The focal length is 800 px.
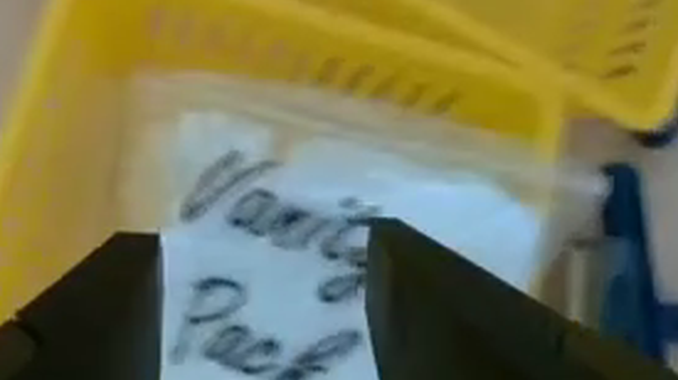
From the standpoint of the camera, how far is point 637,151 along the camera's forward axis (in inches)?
10.00

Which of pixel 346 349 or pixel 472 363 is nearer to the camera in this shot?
pixel 472 363

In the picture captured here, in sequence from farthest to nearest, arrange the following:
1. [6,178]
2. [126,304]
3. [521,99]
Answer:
[521,99]
[6,178]
[126,304]

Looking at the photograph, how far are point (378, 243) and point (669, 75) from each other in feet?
0.366

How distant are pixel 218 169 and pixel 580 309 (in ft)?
0.373

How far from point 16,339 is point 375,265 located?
4.9 centimetres

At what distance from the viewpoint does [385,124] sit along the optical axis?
18.1cm

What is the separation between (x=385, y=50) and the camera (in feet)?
0.586

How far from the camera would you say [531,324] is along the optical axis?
8.0 centimetres

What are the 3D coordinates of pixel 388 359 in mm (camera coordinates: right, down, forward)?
(5, 20, 102)

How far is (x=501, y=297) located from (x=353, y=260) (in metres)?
0.083

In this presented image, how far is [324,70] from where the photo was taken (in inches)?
7.34

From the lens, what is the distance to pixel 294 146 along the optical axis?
0.172 metres

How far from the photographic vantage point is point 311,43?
0.180m

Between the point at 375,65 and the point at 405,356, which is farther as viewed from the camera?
the point at 375,65

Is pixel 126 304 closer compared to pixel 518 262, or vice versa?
pixel 126 304

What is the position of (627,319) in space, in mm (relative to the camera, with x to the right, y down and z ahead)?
(73, 33, 230)

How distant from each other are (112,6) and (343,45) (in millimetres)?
56

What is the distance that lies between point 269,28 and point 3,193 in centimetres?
6.9

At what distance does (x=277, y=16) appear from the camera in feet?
0.578

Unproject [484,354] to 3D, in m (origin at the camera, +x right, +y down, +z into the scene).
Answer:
(0.013, 0.015, 0.077)

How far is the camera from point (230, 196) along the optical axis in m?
0.166

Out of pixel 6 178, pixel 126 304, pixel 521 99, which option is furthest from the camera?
pixel 521 99
